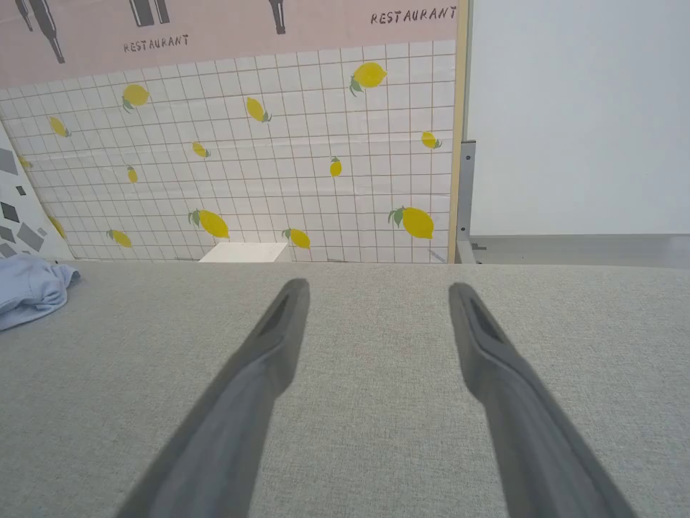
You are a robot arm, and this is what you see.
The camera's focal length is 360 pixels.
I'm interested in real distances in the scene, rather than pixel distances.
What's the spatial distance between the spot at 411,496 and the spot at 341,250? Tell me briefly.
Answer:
They're about 828 millimeters apart.
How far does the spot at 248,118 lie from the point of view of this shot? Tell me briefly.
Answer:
882 millimeters or so.
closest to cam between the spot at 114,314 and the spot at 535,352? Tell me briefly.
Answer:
The spot at 535,352 is nearer.
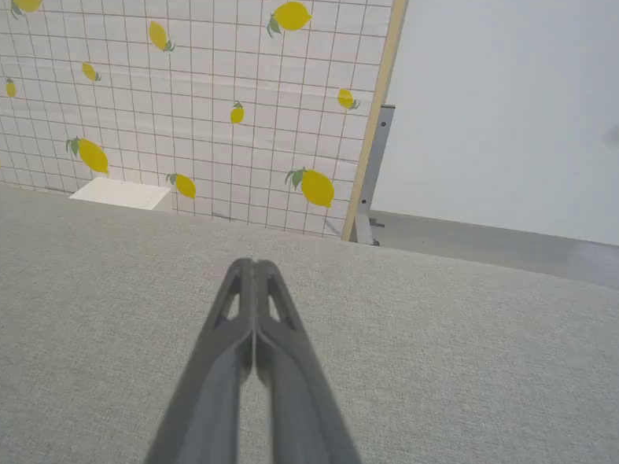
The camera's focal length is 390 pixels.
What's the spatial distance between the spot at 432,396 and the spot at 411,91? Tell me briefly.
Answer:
They're about 863 millimeters apart.
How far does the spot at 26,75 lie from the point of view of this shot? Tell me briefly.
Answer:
841 millimeters or so.
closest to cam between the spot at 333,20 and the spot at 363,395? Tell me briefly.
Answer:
The spot at 363,395 is nearer.
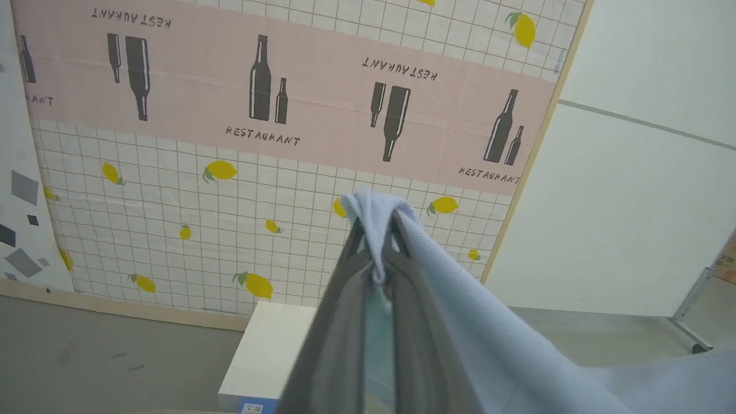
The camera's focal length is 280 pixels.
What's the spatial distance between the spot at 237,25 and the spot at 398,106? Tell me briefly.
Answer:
They're about 388 millimeters apart.
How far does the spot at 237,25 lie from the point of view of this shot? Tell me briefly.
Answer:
581 millimeters or so.
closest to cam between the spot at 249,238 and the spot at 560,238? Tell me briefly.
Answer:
The spot at 249,238 is nearer.
